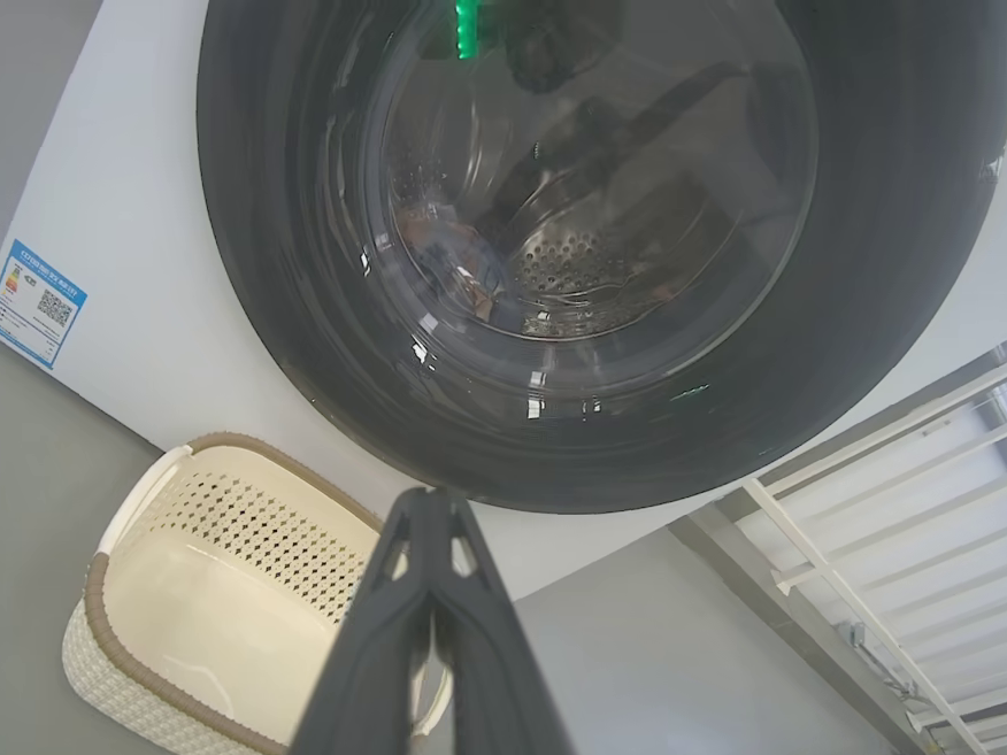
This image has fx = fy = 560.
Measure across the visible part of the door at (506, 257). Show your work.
Physical span ≈ 45.2 cm
Edges: (222, 257), (967, 257)
Span in pixels = 967 - 222 = 745 px
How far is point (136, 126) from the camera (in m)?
0.374
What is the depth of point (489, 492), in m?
0.451
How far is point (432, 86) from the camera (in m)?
0.352
